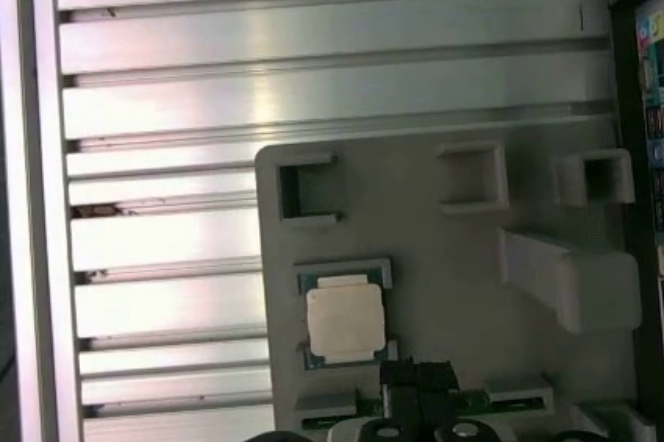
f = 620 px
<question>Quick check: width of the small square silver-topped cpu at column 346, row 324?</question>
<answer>about 4.2 cm</answer>
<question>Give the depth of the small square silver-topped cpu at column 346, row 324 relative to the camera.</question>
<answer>about 35.0 cm</answer>
